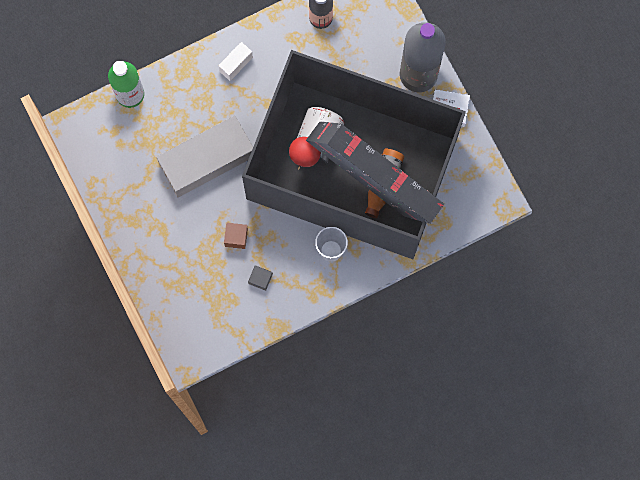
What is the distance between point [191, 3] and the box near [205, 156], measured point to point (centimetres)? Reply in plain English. Somewhere around 124 centimeters.
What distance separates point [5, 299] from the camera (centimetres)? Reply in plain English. I'd say 462 centimeters.
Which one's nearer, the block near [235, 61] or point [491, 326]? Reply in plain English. It looks like the block near [235, 61] is nearer.
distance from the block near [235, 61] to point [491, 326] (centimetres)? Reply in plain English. Around 128 centimeters, point to point.
